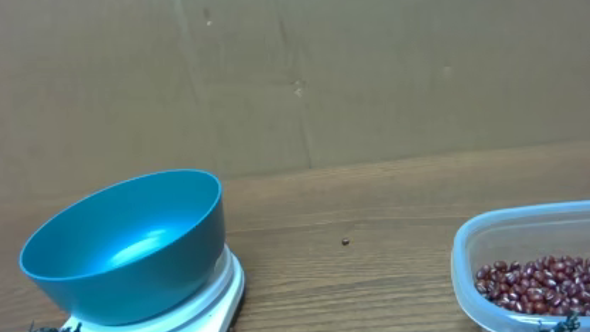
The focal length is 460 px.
the blue bowl seen at (102,278) real width (centimeters): 13.7
